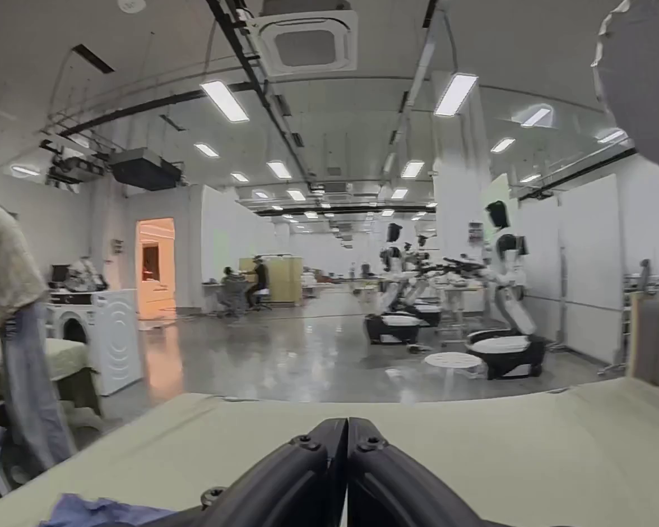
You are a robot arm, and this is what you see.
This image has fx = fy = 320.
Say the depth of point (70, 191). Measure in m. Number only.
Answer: 5.93
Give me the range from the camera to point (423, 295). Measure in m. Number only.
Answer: 5.78
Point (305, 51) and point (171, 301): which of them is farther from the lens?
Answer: point (171, 301)
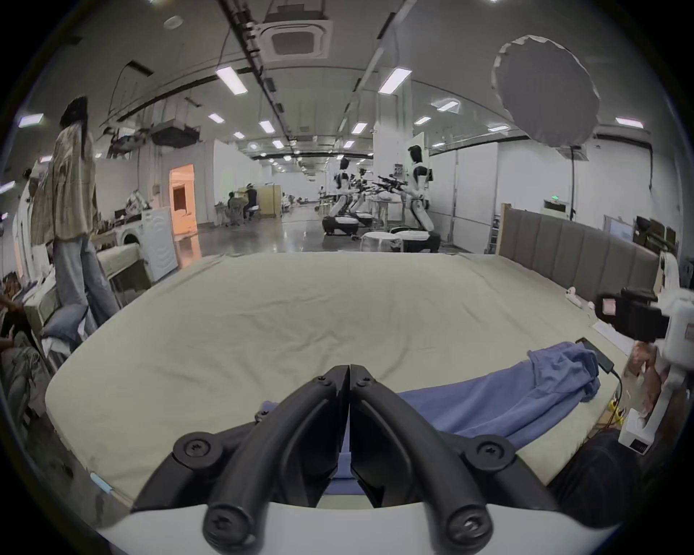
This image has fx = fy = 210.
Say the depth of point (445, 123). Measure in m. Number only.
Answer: 6.92
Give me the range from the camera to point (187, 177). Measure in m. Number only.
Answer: 5.25
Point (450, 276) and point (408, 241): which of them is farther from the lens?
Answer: point (408, 241)
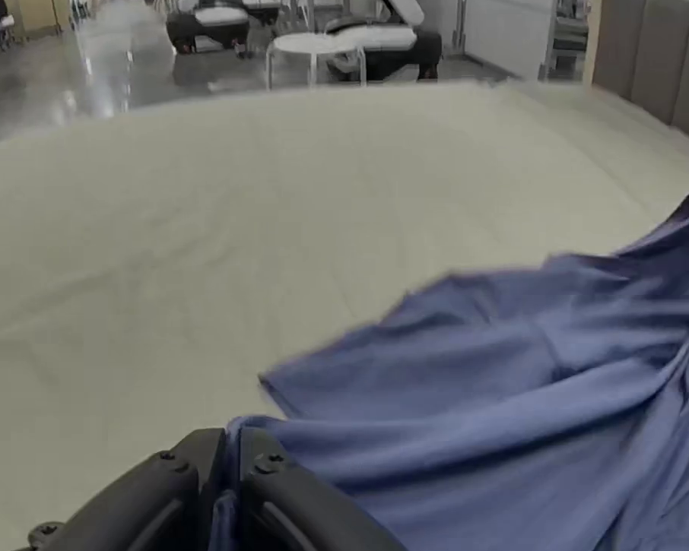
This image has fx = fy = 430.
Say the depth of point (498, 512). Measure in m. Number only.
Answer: 0.20
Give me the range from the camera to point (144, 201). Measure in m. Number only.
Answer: 0.51
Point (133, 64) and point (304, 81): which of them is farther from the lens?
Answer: point (133, 64)
